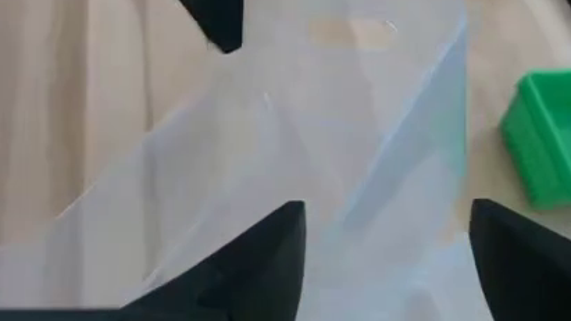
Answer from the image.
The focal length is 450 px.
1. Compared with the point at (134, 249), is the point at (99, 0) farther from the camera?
yes
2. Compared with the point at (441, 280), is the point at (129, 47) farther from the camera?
yes
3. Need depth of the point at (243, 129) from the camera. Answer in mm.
365 mm
